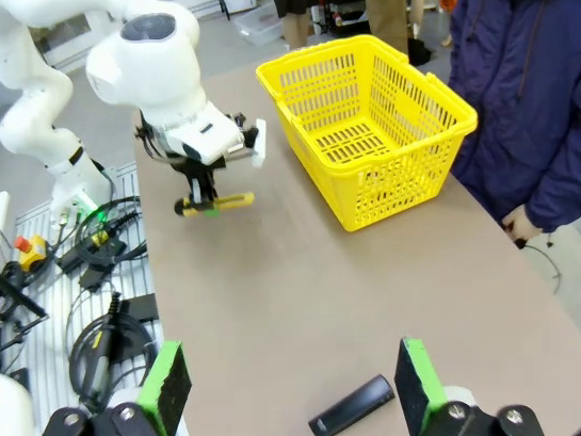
60 inches — is the spot at pixel (444, 21) closer than that to the camera?
[A] No
[B] Yes
A
Depth to the spot at pixel (557, 430), please.
[A] 7.2 inches
[B] 15.2 inches
B
What's the spatial distance between the spot at pixel (557, 430) and the spot at pixel (444, 21)?
[A] 145.1 inches
[B] 203.8 inches
[C] 286.3 inches
[D] 103.3 inches
A
What's the camera's distance to the spot at pixel (435, 254)?
[A] 23.8 inches
[B] 51.9 inches
[C] 35.1 inches
A
